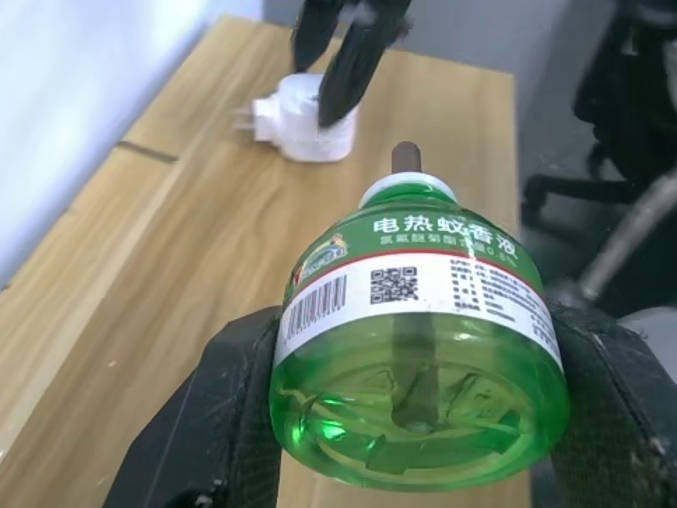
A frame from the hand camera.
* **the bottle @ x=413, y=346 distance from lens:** 6.7 centimeters.
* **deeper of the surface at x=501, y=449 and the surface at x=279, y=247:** The surface at x=279, y=247.
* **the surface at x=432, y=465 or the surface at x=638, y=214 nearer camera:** The surface at x=432, y=465.
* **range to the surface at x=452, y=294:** 7.0 centimeters.
